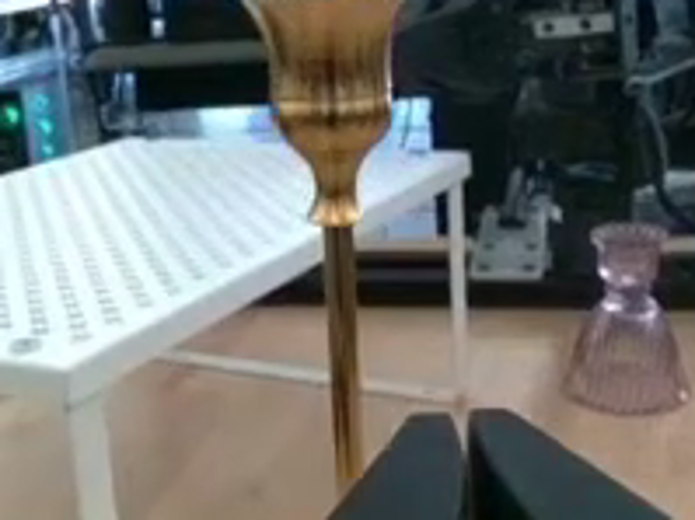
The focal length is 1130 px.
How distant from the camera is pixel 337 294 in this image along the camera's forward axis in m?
0.219

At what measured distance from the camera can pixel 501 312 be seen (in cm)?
75.5

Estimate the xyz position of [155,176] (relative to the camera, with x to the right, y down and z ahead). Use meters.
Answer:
(-0.098, -0.043, 0.575)

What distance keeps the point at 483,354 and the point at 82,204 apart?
274mm

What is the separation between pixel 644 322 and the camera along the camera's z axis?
59.7 centimetres

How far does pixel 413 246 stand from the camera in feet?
2.782

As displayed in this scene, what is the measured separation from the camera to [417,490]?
8.6 cm

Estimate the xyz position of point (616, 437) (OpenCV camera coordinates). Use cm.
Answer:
(13.4, 8.9, 56.6)

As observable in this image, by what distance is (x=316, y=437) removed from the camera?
582mm

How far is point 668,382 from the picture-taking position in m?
0.600

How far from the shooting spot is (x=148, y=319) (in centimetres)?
35.7

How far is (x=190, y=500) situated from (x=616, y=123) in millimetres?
357

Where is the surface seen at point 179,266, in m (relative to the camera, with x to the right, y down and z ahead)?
(-0.061, 0.002, 0.413)

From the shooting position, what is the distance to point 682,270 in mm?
748
